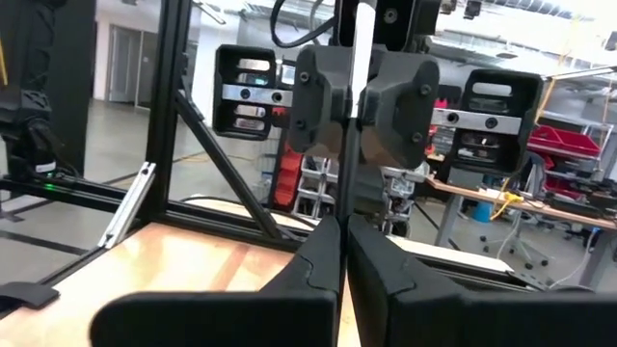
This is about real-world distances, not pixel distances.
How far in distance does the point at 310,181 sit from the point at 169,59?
174.8cm

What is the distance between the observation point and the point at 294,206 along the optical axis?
2263 mm

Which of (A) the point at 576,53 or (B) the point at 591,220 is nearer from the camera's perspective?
(B) the point at 591,220

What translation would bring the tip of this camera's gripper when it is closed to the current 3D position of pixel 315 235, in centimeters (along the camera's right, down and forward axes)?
(-0.9, -0.2, -2.3)

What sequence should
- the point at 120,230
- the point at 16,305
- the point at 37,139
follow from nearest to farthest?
the point at 16,305
the point at 120,230
the point at 37,139

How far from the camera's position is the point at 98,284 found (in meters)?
0.36

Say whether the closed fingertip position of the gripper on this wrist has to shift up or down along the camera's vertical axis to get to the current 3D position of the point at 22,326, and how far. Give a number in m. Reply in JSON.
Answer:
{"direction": "down", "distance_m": 0.125}

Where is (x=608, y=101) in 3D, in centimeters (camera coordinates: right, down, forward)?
(368.0, -90.2, 378.9)

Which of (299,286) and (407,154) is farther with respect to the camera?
(407,154)

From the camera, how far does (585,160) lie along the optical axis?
10.931ft

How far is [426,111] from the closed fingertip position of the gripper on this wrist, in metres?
0.09

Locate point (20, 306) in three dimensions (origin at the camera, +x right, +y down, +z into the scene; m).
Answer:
(-0.293, 0.133, 0.313)

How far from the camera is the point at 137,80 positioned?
4.22 metres

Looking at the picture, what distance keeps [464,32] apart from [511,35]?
1.814ft

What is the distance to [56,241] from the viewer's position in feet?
5.80

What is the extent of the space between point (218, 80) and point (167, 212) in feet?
1.39

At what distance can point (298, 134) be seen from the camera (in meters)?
0.18

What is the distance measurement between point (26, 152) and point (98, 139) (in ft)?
11.92

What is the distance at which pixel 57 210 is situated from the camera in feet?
6.90

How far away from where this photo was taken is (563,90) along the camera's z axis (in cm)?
388.6

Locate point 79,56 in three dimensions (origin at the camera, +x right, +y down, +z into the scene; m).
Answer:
(-1.637, -0.844, 2.186)

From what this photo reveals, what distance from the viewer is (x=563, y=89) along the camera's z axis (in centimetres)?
388.0

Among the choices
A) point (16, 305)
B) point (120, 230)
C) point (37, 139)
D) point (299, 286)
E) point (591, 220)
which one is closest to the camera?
point (299, 286)

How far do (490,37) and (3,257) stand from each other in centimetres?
490.6

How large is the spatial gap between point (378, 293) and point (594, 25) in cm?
513.8

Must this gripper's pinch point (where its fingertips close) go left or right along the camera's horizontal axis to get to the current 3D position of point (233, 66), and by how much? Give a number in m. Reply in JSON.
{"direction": "left", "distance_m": 0.060}

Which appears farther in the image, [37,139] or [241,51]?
[37,139]
